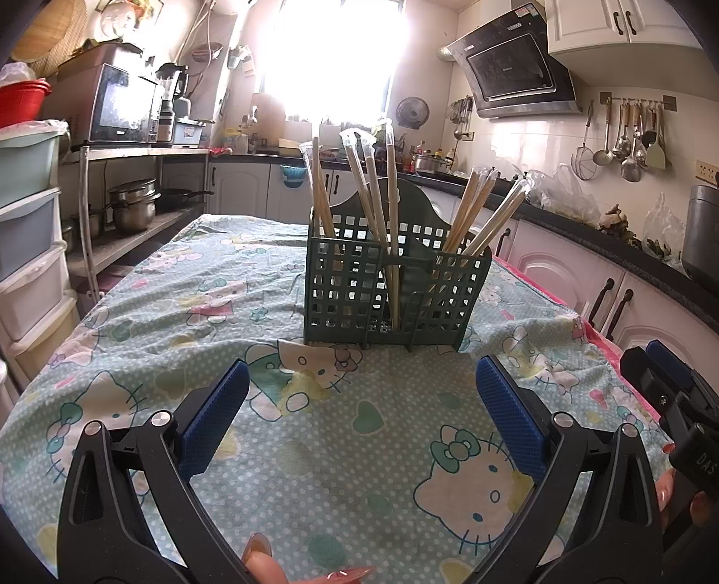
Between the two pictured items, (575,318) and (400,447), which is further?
(575,318)

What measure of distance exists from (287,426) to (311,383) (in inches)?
1.92

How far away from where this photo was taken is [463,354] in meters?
0.283

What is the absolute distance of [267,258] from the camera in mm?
444

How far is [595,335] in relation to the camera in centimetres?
36.8

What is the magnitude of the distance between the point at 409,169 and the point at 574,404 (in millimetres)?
2182

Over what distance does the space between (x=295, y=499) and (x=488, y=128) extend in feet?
6.971

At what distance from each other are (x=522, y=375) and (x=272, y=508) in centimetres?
27.4

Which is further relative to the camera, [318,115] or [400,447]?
[318,115]

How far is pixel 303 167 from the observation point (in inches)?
63.67

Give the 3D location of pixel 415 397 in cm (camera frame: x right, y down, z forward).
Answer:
(4.7, 8.8, 21.8)

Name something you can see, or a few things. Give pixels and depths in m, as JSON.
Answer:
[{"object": "green caddy", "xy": [395, 288], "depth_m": 0.258}, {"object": "cloth", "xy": [314, 451], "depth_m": 0.159}]

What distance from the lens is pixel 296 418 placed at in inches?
7.18

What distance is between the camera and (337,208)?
0.285 metres

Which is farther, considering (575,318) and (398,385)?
(575,318)

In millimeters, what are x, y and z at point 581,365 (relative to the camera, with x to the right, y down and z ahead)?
(308, 104, 287)

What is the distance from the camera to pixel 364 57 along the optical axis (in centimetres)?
182.7

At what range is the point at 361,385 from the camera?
0.223 metres
